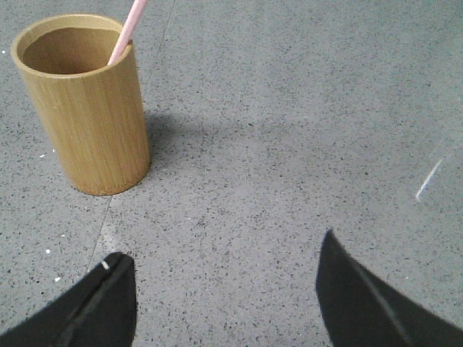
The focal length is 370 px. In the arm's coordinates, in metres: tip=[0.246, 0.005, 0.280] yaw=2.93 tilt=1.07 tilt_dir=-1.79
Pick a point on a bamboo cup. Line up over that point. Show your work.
Bamboo cup: at (86, 100)
Where the gripper would land: below the image
Offset right in the image ≈ -0.092 m
Offset up in the image ≈ 0.155 m
Image right, in the arm's axes = (cos(yaw), sin(yaw)) = (cos(2.93), sin(2.93)) = (-0.978, 0.210)
Image up, in the arm's axes = (-sin(yaw), cos(yaw)) = (-0.210, -0.978)
Move = offset right × image right + offset up × image up = -0.092 × (-0.978, 0.210) + 0.155 × (-0.210, -0.978) = (0.057, -0.171) m
New position = tip + move = (0.246, 0.005) + (0.057, -0.171) = (0.303, -0.166) m
Distance to move = √(0.057² + (-0.171)²) = 0.180 m
Lined up before moving (within 0.02 m)? 0.180 ≥ 0.02, so no
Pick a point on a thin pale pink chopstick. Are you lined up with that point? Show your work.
Thin pale pink chopstick: at (132, 22)
Where the gripper would land: below the image
Offset right in the image ≈ -0.059 m
Offset up in the image ≈ 0.192 m
Image right, in the arm's axes = (cos(yaw), sin(yaw)) = (cos(2.93), sin(2.93)) = (-0.978, 0.210)
Image up, in the arm's axes = (-sin(yaw), cos(yaw)) = (-0.210, -0.978)
Move = offset right × image right + offset up × image up = -0.059 × (-0.978, 0.210) + 0.192 × (-0.210, -0.978) = (0.017, -0.200) m
New position = tip + move = (0.246, 0.005) + (0.017, -0.200) = (0.263, -0.195) m
Distance to move = √(0.017² + (-0.200)²) = 0.201 m
Lined up (within 0.02 m)? 0.201 ≥ 0.02, so no
